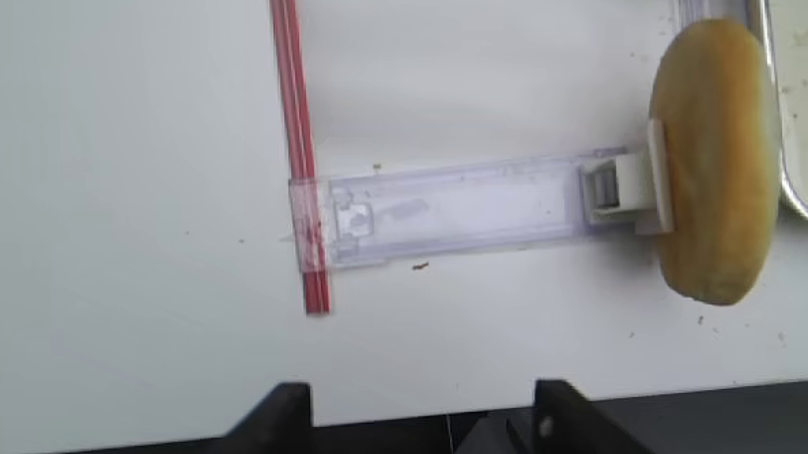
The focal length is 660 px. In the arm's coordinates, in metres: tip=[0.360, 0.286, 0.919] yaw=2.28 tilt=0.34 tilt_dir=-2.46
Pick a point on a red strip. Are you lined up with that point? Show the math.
Red strip: at (316, 286)
Going straight down, the gripper lands at: (415, 329)
Offset right in the picture: about -0.041 m
Offset up in the picture: about 0.018 m
Picture right, in the arm's axes = (cos(yaw), sin(yaw)) = (cos(2.28), sin(2.28)) = (-0.651, 0.759)
Picture up, in the arm's axes = (-sin(yaw), cos(yaw)) = (-0.759, -0.651)
Move = offset right * picture right + offset up * picture up = -0.041 * (-0.651, 0.759) + 0.018 * (-0.759, -0.651) = (0.013, -0.043) m
New position = tip + move = (0.360, 0.286) + (0.013, -0.043) = (0.373, 0.243) m
Distance to move = sqrt(0.013^2 + (-0.043)^2) = 0.045 m
Lined up (within 0.02 m)? 0.045 >= 0.02, so no
